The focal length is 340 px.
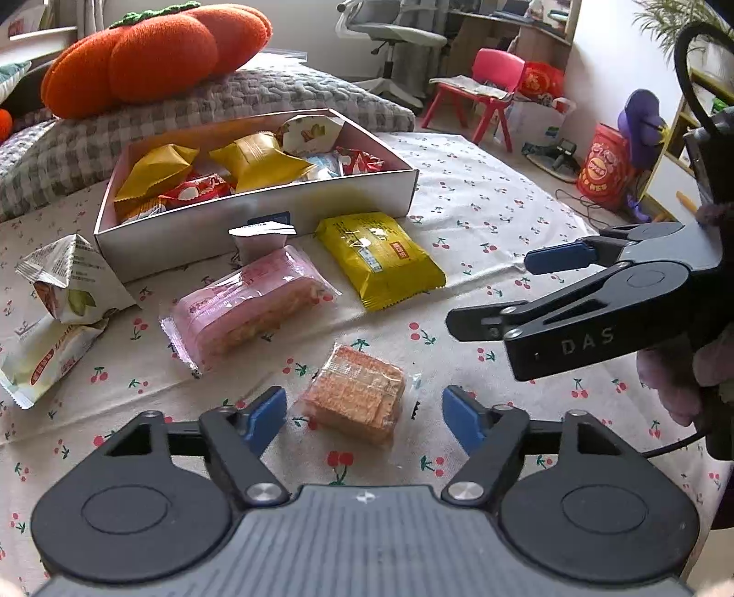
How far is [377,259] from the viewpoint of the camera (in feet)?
0.697

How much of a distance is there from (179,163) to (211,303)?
0.517ft

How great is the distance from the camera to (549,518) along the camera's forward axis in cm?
4.7

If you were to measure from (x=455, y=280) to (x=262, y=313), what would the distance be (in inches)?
5.43

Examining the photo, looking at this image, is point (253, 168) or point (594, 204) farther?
point (594, 204)

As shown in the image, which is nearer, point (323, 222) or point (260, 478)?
point (260, 478)

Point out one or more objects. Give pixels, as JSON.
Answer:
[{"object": "clear-wrapped wafer biscuit", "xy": [355, 394]}]

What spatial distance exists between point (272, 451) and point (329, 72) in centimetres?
243.5

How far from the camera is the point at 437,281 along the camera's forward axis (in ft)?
0.750

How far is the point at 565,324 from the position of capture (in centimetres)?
10.4

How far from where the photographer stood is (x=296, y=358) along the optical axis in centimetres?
18.2

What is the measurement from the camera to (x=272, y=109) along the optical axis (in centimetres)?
37.0

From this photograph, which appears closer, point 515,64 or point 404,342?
point 404,342

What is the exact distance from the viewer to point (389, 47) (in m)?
1.500

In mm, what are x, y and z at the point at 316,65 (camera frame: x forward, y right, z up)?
(1824, -317, 1635)

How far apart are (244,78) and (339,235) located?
1.150 ft

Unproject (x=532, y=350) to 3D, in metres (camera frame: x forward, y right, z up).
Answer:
(0.112, 0.061, -0.014)

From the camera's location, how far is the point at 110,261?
185 mm
